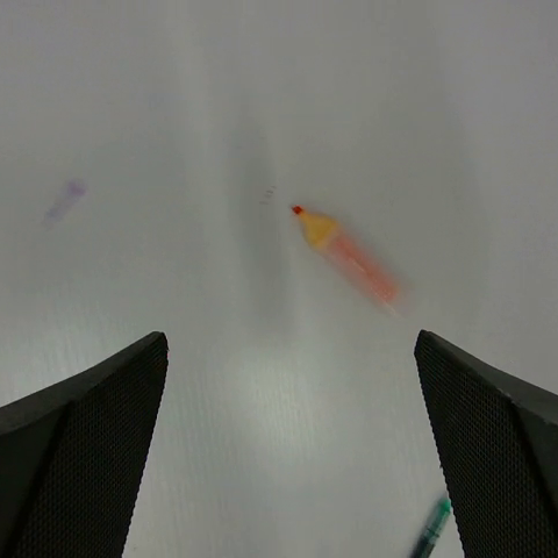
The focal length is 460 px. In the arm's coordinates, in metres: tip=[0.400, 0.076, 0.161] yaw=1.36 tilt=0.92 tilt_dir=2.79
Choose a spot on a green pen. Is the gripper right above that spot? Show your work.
Green pen: pixel (434, 526)
Spot straight below the gripper: (248, 322)
Gap right in the picture ≈ 0.131 m
Gap up in the picture ≈ -0.147 m
Picture right, in the arm's axes = (cos(yaw), sin(yaw)) = (cos(1.36), sin(1.36)) = (0.209, 0.978)
Picture up, in the arm's axes = (-sin(yaw), cos(yaw)) = (-0.978, 0.209)
Move = gap right × picture right + gap up × picture up = 0.131 × (0.209, 0.978) + (-0.147) × (-0.978, 0.209) = (0.171, 0.097) m
New position = tip + move = (0.400, 0.076) + (0.171, 0.097) = (0.571, 0.173) m
Length of the move = √(0.171² + 0.097²) = 0.197 m
Lined up (within 0.02 m)? 0.197 ≥ 0.02, so no
